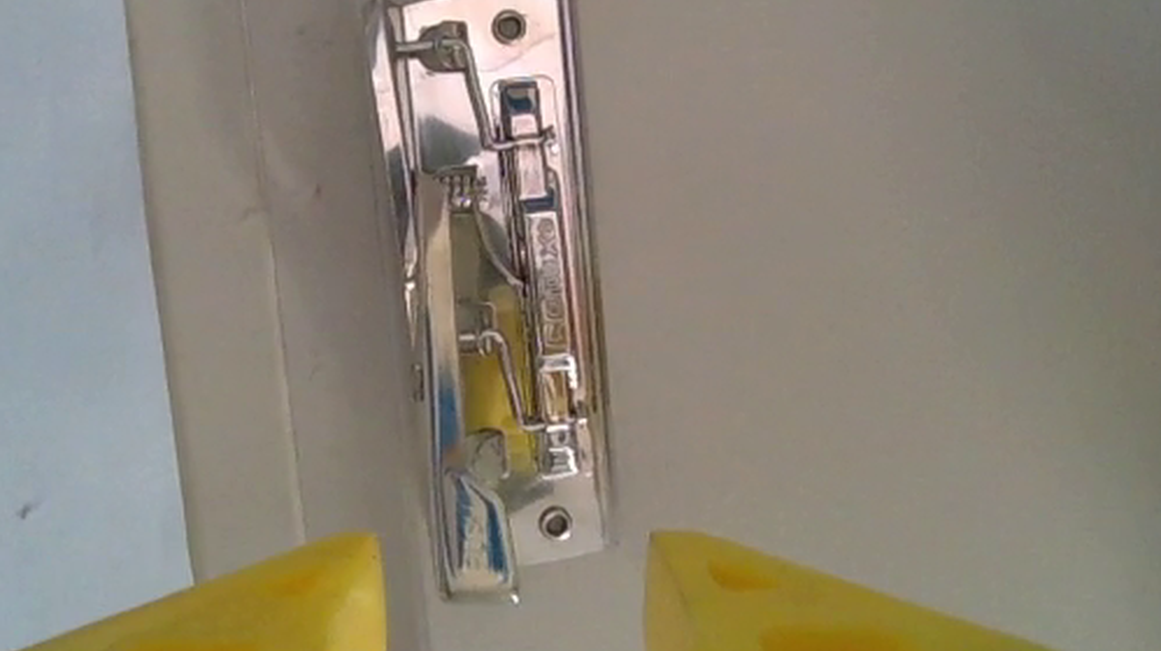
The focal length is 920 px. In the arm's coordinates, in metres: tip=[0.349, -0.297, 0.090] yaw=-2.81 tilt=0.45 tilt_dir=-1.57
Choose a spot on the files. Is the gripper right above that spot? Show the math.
Files: pixel (550, 263)
Spot straight below the gripper: (451, 425)
Offset right in the picture: about 0.018 m
Offset up in the picture: about 0.029 m
Picture right, in the arm's axes = (cos(yaw), sin(yaw)) = (cos(-2.81), sin(-2.81)) = (-0.946, -0.326)
Picture up, in the arm's axes = (-sin(yaw), cos(yaw)) = (0.326, -0.946)
Move = offset right * picture right + offset up * picture up = 0.018 * (-0.946, -0.326) + 0.029 * (0.326, -0.946) = (-0.008, -0.033) m
New position = tip + move = (0.349, -0.297) + (-0.008, -0.033) = (0.341, -0.330) m
Distance to move = sqrt((-0.008)^2 + (-0.033)^2) = 0.034 m
Lined up (within 0.02 m)? 0.034 >= 0.02, so no
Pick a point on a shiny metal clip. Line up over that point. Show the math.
Shiny metal clip: pixel (496, 296)
Spot straight below the gripper: (451, 425)
Offset right in the picture: about 0.009 m
Offset up in the picture: about 0.023 m
Picture right, in the arm's axes = (cos(yaw), sin(yaw)) = (cos(-2.81), sin(-2.81)) = (-0.946, -0.326)
Picture up, in the arm's axes = (-sin(yaw), cos(yaw)) = (0.326, -0.946)
Move = offset right * picture right + offset up * picture up = 0.009 * (-0.946, -0.326) + 0.023 * (0.326, -0.946) = (-0.001, -0.025) m
New position = tip + move = (0.349, -0.297) + (-0.001, -0.025) = (0.348, -0.322) m
Distance to move = sqrt((-0.001)^2 + (-0.025)^2) = 0.025 m
Lined up before moving (within 0.02 m)? 0.025 >= 0.02, so no
